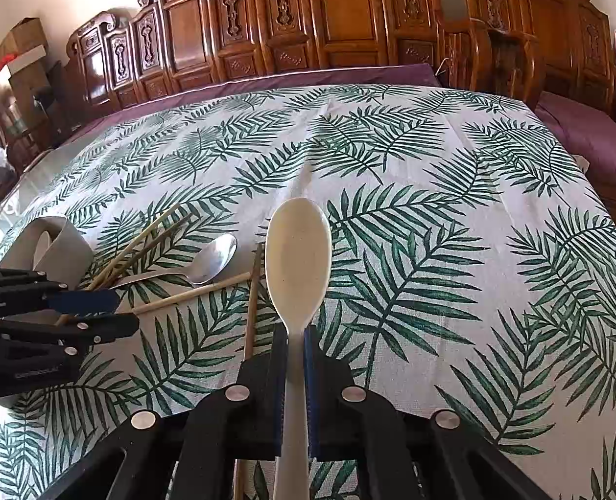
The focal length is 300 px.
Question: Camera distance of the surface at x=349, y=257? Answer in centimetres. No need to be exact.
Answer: 22

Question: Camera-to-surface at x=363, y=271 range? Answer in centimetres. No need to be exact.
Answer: 21

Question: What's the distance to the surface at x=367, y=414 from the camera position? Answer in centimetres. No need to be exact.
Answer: 7

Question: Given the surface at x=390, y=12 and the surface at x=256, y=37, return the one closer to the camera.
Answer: surface at x=390, y=12

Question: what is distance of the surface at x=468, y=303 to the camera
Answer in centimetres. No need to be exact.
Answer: 17

